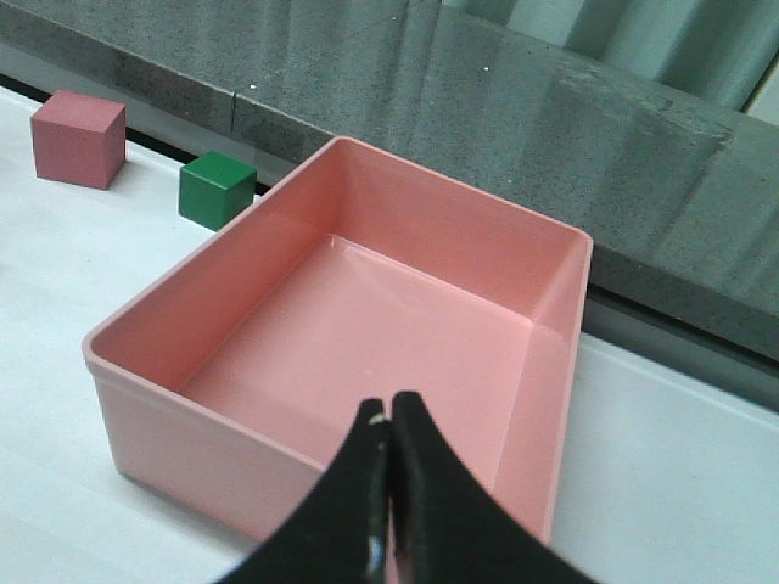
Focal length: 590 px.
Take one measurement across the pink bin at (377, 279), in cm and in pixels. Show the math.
Real size: about 25.7 cm
Opposite edges: (119, 311), (571, 377)
Size in the image = sqrt((571 - 119)^2 + (377 - 311)^2) = 457 px
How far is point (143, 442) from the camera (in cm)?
30.9
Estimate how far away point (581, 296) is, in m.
0.426
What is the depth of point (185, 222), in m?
0.545
